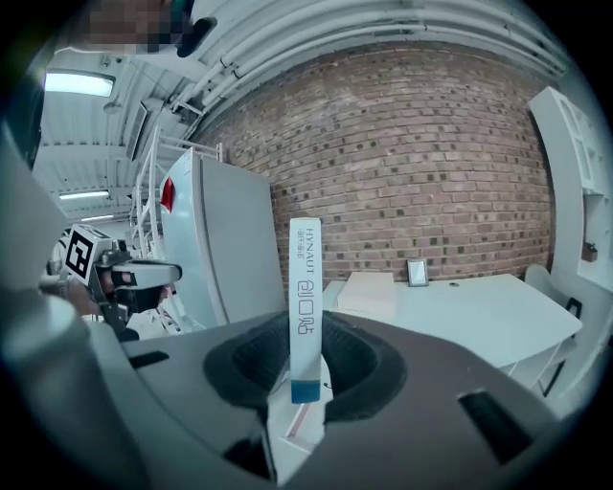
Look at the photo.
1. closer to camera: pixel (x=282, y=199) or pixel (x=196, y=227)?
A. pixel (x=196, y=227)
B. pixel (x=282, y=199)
A.
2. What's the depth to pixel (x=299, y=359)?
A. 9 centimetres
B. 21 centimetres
A.
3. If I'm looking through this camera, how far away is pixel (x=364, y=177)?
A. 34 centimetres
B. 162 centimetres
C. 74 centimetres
C.
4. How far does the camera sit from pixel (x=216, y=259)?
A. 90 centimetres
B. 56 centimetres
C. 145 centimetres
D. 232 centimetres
B.
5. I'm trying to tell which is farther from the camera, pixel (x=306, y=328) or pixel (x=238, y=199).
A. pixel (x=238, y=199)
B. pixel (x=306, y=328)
A.
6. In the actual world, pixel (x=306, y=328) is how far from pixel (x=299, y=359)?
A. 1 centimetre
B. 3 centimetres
B.
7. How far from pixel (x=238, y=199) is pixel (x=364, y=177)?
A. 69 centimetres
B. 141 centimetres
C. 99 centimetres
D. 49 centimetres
A.
